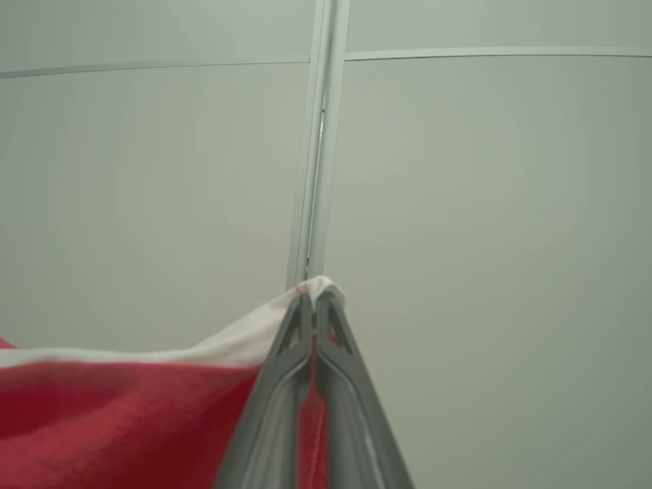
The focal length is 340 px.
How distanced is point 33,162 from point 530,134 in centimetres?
115.7

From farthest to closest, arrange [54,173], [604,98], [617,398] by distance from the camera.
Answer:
[54,173]
[604,98]
[617,398]

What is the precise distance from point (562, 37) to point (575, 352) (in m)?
0.61

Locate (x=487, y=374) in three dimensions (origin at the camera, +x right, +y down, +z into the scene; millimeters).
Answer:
(299, 242, 615)

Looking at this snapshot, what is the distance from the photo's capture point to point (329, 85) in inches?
29.66

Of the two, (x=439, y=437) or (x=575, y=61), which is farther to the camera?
(x=575, y=61)

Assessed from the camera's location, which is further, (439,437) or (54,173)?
(54,173)

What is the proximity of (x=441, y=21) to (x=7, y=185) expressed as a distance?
44.03 inches

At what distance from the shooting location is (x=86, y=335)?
721mm

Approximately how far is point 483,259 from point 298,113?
49.3cm

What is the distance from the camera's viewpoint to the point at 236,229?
2.395 feet

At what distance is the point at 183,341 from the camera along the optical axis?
69.6cm

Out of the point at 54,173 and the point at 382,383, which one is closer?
the point at 382,383

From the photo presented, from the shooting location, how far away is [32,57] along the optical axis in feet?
2.93

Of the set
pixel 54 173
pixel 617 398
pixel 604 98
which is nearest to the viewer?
pixel 617 398

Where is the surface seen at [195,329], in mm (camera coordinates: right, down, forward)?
(-284, 184, 698)

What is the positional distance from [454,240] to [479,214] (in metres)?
0.07

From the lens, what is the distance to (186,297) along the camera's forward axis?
714mm

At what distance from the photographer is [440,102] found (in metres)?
0.72

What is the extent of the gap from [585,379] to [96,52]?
4.354 ft

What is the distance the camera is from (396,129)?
28.30 inches

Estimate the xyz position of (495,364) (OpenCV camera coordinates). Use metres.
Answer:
(0.314, 0.223, 0.617)

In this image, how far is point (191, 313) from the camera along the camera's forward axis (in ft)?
2.32
